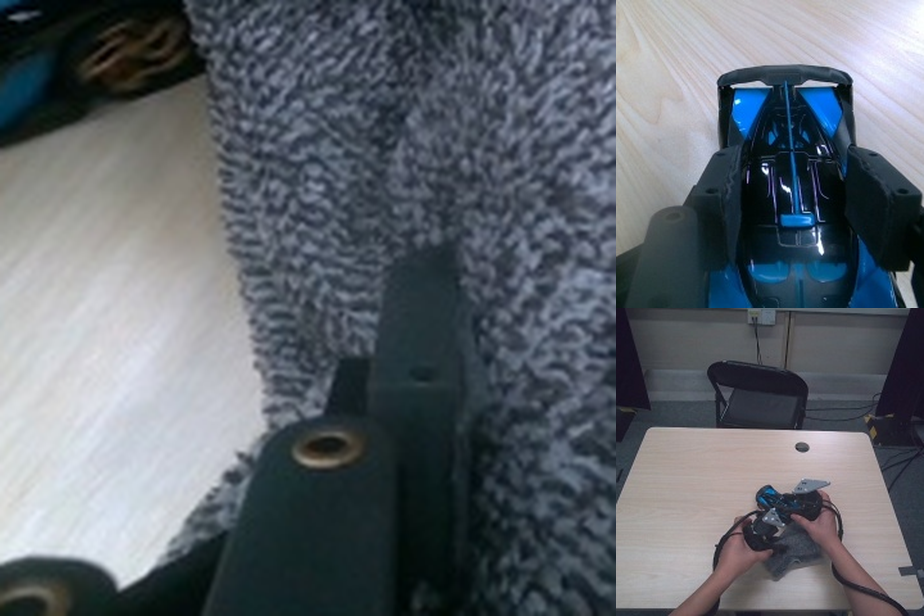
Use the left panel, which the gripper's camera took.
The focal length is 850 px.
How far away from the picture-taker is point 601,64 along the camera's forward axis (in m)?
0.09

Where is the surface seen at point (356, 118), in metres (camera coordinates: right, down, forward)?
(0.006, -0.023, 0.103)

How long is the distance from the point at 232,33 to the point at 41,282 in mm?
52

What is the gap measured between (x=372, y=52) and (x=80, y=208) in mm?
59

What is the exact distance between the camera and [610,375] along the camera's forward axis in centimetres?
8.0

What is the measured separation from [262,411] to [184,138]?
0.05 metres

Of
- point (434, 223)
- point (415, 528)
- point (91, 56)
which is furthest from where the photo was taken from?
point (91, 56)

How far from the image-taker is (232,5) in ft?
0.35

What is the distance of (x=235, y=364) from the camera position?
13.3 cm

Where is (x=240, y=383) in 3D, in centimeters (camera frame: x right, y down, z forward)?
(-1.0, 1.1, 13.2)

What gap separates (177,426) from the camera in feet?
0.43

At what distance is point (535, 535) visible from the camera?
0.07 metres

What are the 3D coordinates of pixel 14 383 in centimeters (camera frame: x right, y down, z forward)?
(-4.2, 1.1, 13.2)

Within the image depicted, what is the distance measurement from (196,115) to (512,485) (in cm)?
9.3

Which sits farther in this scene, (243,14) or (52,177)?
(52,177)

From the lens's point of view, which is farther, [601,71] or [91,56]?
[91,56]

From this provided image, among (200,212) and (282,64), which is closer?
(282,64)

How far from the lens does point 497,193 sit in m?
0.09

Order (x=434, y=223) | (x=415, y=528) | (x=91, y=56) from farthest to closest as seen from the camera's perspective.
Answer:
(x=91, y=56), (x=434, y=223), (x=415, y=528)

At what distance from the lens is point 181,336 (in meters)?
0.13

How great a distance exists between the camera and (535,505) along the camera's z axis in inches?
2.99

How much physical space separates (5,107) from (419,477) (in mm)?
95
